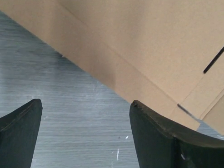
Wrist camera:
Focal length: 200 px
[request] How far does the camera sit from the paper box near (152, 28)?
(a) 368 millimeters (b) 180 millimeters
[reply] b
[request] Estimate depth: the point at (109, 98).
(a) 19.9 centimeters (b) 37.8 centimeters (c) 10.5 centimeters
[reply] a
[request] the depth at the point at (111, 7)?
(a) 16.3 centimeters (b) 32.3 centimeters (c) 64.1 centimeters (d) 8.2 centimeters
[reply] a
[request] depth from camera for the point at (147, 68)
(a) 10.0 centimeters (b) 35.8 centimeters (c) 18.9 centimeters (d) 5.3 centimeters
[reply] c
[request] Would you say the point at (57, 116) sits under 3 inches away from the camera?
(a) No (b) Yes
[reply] a
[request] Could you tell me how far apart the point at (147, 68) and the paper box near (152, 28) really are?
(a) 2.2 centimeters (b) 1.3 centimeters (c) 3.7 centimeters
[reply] c
